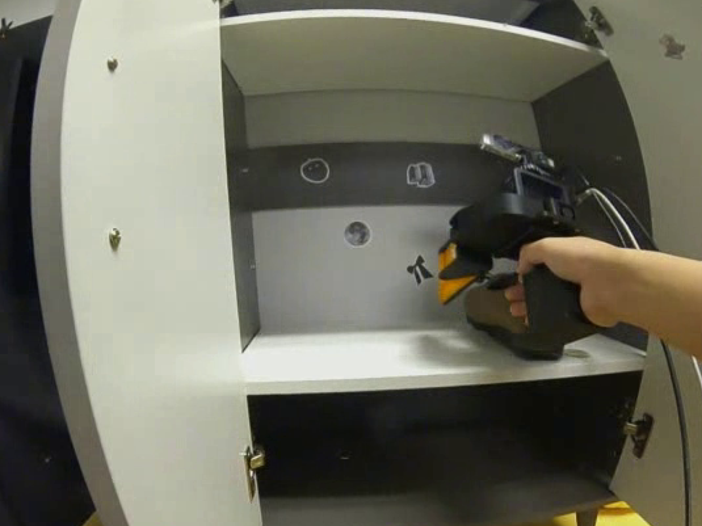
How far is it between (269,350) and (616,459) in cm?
48.6

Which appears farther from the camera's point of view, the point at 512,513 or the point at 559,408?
the point at 559,408

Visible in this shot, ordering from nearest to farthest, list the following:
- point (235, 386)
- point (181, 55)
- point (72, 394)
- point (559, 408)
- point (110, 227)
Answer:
point (72, 394), point (110, 227), point (181, 55), point (235, 386), point (559, 408)

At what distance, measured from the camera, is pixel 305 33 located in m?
0.445

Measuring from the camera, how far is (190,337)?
0.790ft

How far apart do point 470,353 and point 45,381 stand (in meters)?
0.905

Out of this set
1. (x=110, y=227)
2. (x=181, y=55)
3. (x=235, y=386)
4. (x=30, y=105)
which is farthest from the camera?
(x=30, y=105)

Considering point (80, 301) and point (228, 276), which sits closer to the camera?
point (80, 301)

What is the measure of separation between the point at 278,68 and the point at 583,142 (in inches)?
17.65

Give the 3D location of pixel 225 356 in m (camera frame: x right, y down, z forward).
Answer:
(-0.101, 0.083, 0.316)

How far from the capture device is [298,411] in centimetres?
62.8

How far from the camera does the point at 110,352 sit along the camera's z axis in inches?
5.60

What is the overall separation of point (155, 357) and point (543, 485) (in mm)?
500

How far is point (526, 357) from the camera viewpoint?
0.422 metres

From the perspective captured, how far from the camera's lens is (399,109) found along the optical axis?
0.662 meters

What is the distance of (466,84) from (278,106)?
30.7 centimetres

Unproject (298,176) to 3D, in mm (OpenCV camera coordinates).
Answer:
(-77, -157, 648)

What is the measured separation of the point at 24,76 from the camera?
2.384ft

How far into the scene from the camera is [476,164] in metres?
0.672

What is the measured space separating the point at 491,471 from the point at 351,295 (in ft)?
1.192

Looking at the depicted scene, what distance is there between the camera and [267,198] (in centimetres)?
64.3

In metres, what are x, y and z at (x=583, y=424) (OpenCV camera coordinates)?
(0.356, 0.241, 0.510)

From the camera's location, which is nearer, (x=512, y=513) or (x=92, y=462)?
(x=92, y=462)
